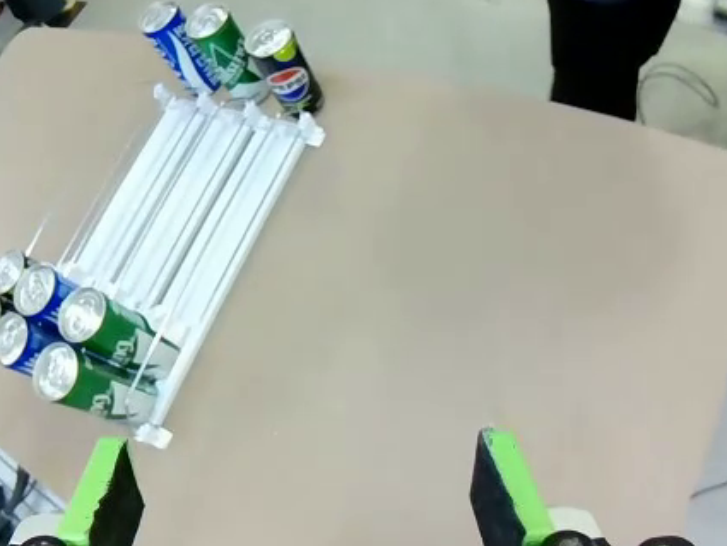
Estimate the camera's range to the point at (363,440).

54.4 cm.

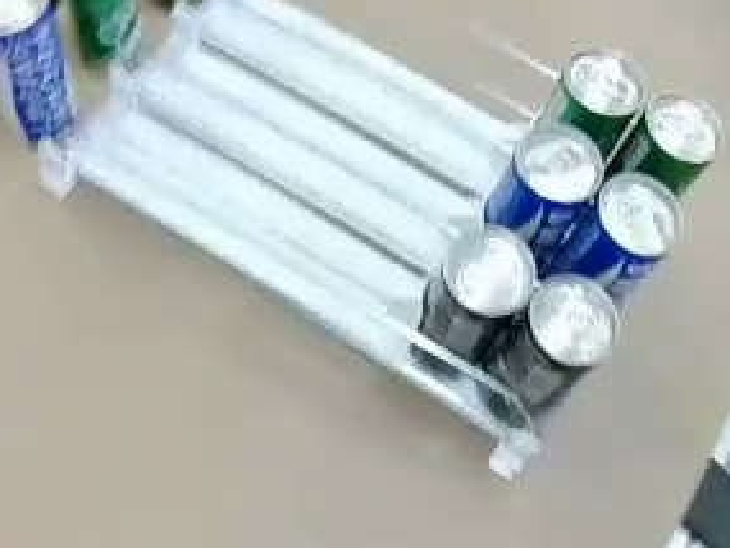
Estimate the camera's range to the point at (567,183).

50.9 cm.

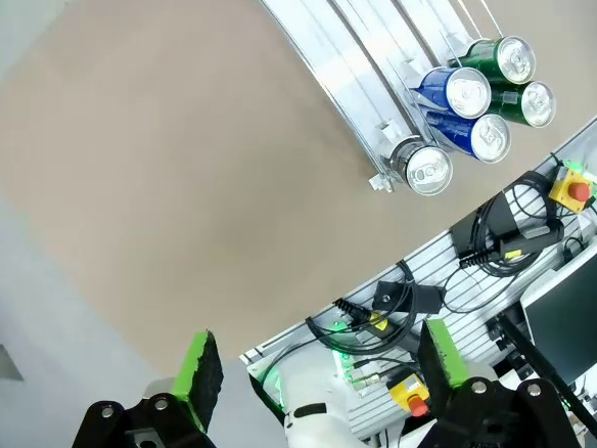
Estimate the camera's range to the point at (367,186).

50.2 cm.

